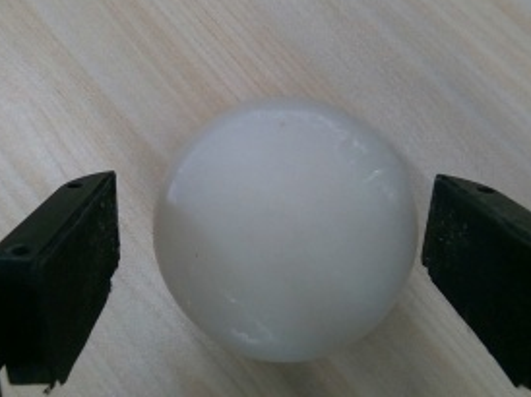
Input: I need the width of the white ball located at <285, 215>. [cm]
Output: 6.3
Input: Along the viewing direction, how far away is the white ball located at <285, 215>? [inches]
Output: 3.9
